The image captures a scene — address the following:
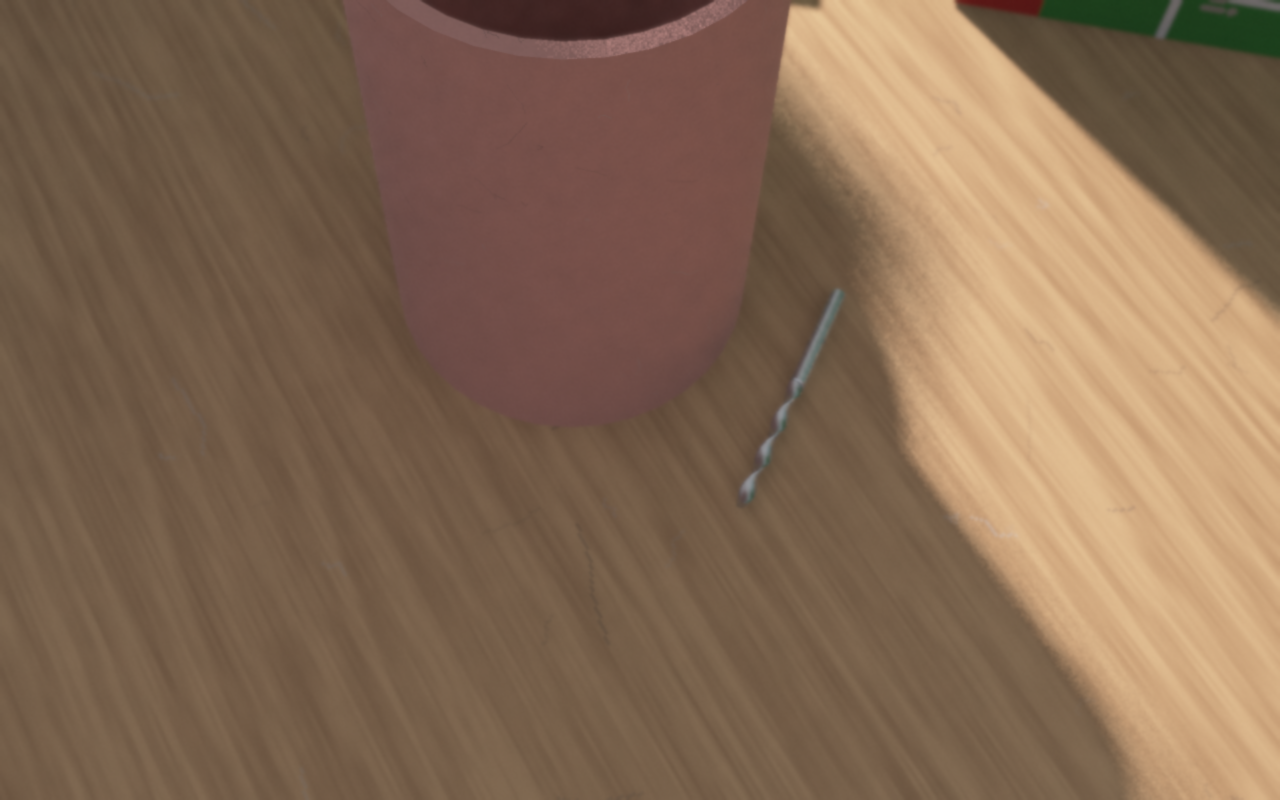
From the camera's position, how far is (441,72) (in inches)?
8.37

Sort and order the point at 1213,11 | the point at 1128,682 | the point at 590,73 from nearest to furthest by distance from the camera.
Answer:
1. the point at 590,73
2. the point at 1128,682
3. the point at 1213,11

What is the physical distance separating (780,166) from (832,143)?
0.013 m

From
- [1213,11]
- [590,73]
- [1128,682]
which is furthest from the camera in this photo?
[1213,11]

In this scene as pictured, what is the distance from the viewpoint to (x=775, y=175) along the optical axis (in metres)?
0.323

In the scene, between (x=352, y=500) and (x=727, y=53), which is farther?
(x=352, y=500)

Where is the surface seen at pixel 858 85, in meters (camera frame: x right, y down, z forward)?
(0.046, -0.067, 0.335)

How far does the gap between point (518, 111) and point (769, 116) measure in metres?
0.052

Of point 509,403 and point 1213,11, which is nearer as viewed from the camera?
point 509,403

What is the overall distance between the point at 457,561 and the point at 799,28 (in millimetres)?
142

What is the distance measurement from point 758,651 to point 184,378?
118 millimetres

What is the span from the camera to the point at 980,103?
334 millimetres

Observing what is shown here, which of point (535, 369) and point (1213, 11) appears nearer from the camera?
point (535, 369)

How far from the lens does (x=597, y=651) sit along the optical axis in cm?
27.4

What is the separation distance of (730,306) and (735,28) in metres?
0.084

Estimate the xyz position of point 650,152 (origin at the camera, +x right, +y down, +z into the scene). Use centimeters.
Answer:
(0.1, -3.5, 22.5)

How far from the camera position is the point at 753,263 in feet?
1.027

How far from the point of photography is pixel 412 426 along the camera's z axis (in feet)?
0.963

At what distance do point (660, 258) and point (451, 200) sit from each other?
35mm

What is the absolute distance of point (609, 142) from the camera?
0.220 meters

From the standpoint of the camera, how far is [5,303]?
0.303 metres

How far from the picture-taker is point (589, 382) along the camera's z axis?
28.0 centimetres

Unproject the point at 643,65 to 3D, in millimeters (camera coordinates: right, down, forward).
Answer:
(0, -44, 208)
